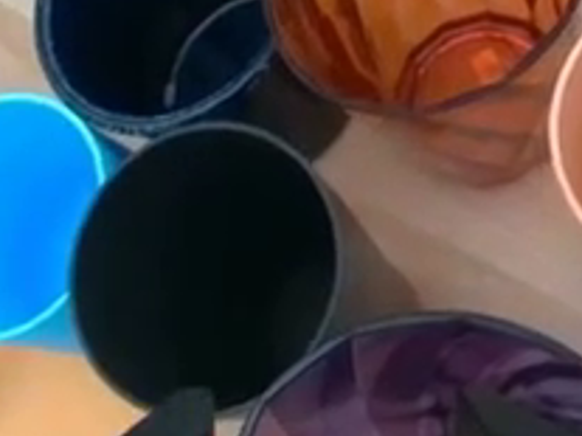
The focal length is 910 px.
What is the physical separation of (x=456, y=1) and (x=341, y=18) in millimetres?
58

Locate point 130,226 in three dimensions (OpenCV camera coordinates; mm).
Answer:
(-46, 3, 257)

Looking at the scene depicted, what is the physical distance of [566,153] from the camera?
212 millimetres

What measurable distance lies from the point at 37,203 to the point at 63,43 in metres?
0.066

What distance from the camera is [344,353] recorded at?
0.190 meters

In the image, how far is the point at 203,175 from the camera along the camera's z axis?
26.0 centimetres

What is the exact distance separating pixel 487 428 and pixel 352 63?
22.7 cm

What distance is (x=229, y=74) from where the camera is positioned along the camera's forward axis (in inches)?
15.57

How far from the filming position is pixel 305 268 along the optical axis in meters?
0.339

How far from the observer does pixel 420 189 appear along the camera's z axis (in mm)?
355

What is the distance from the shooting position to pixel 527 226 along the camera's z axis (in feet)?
1.106

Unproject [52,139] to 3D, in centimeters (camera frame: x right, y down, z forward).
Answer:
(-8.8, -2.9, 33.2)

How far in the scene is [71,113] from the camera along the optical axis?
307 millimetres

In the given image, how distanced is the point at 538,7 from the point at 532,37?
0.021m

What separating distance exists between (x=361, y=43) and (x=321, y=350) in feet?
0.508

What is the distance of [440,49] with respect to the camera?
35.6 centimetres

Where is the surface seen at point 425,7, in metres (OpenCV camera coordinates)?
(0.048, -0.076, 0.335)
